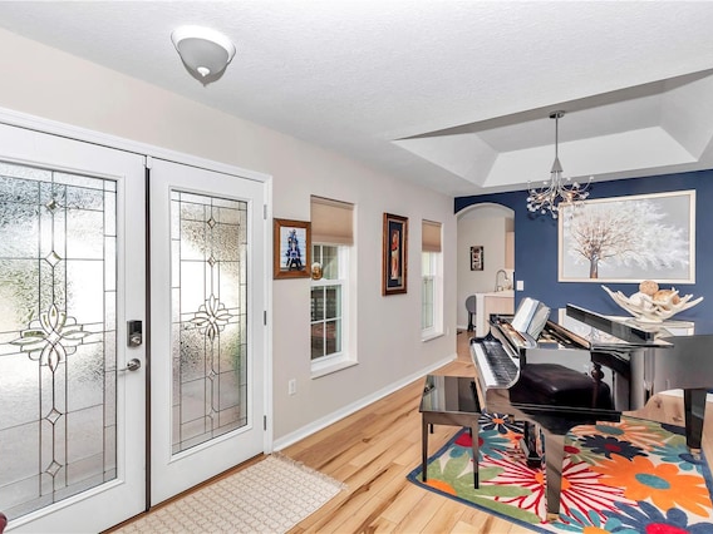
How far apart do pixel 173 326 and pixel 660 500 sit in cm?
312

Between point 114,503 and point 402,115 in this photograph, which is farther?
point 402,115

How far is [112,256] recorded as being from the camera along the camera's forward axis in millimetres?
2128

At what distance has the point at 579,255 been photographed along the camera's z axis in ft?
14.8

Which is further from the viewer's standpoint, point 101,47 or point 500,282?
point 500,282

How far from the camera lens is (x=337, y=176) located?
139 inches

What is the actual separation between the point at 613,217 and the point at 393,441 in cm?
358

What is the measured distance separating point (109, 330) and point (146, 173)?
0.90 m

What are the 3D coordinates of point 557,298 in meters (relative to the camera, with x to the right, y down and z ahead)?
(2.54, 0.40, 4.67)

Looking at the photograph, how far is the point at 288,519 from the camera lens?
2.15 meters

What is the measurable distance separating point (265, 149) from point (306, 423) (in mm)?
2241

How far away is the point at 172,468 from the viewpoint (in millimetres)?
2385

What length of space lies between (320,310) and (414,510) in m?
1.86

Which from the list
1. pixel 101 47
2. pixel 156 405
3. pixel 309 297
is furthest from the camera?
pixel 309 297

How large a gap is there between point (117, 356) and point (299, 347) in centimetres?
135

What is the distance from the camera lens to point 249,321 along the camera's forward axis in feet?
9.17

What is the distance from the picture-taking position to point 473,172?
4361mm

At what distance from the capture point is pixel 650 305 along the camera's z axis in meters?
2.85

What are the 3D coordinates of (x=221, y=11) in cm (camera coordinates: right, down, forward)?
(-54, -104, 157)

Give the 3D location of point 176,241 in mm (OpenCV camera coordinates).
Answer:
(-1102, -159, 2394)

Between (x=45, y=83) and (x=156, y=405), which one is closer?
(x=45, y=83)

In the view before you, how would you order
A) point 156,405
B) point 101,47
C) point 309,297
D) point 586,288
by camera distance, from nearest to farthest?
point 101,47
point 156,405
point 309,297
point 586,288

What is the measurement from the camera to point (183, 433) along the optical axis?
2468 mm
